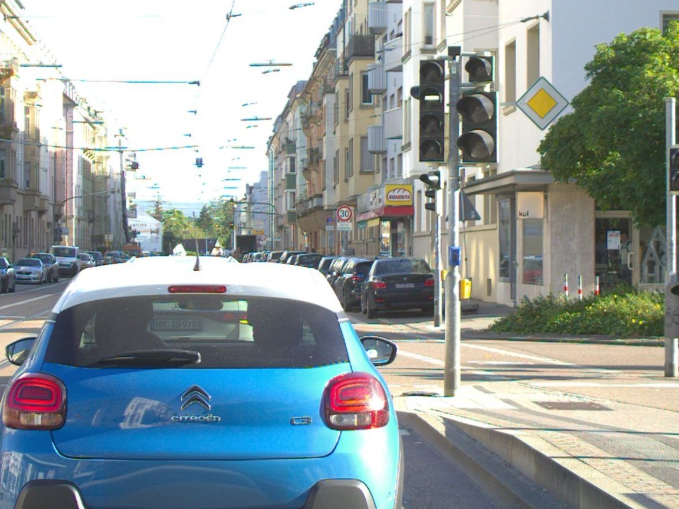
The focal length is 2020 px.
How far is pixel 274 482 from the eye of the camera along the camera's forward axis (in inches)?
304

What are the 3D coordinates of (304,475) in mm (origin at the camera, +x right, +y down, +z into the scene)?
(-135, 835, 7699)

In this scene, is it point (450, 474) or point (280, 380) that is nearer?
point (280, 380)

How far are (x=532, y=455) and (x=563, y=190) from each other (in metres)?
34.8

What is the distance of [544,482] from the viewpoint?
12.3m

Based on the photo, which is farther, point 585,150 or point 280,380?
point 585,150

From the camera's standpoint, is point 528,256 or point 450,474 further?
point 528,256

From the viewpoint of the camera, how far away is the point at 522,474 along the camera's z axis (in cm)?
1265

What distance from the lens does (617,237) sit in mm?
58524

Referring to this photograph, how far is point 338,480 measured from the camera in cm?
773

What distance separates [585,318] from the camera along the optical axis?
3839cm

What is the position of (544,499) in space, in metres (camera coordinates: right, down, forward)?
(1.14, 1.35, 11.28)

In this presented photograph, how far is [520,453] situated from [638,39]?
1089 inches

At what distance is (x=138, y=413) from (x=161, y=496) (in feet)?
1.08

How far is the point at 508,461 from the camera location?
1341 centimetres

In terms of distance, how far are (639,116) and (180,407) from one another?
30014 mm

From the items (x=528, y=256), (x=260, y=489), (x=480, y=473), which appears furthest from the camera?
(x=528, y=256)

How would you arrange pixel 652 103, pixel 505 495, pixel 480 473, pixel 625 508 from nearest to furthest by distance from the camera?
pixel 625 508 → pixel 505 495 → pixel 480 473 → pixel 652 103

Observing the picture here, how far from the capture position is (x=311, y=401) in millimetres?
7791

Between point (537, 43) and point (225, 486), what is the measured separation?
147 ft

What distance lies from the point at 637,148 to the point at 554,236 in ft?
45.7

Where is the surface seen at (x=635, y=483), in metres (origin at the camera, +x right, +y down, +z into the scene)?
(1.54, 1.19, 10.62)

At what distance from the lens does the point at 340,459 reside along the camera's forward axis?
25.5ft
